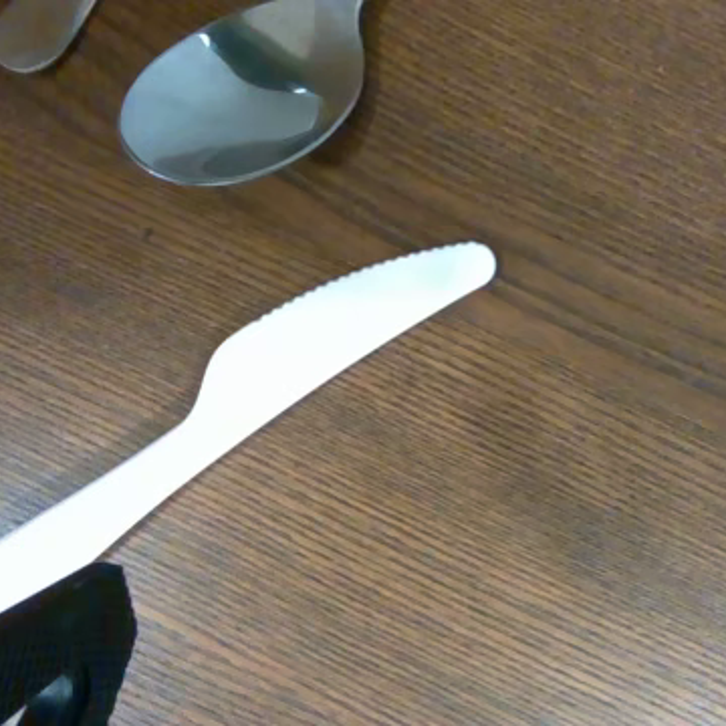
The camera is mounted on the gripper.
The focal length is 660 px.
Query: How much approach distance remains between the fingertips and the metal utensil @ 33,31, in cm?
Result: approx. 11.8 centimeters
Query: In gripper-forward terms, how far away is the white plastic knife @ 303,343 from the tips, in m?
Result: approx. 0.076 meters
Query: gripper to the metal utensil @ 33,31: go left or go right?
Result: left
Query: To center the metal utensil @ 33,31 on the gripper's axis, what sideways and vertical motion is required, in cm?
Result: 10.7 centimeters to the left / 7.6 centimeters up
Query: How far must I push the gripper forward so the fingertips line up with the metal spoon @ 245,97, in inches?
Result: approx. 3.6 inches
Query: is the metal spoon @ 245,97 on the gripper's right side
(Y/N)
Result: N
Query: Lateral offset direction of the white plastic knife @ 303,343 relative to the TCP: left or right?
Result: left
